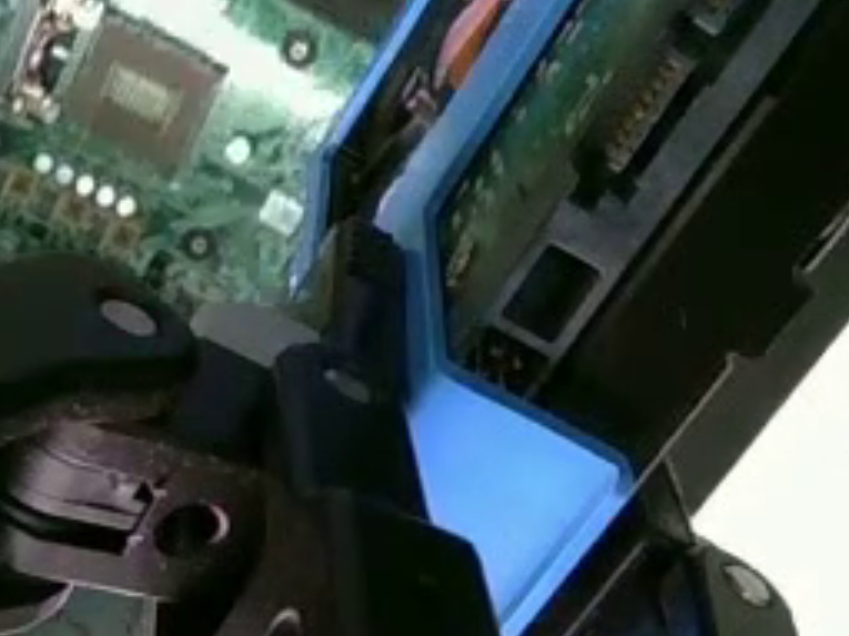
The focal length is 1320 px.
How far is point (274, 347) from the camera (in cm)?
12.7
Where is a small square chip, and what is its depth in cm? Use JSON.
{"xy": [138, 94], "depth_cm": 42.0}
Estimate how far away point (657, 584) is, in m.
0.131
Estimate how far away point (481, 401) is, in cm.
12.9
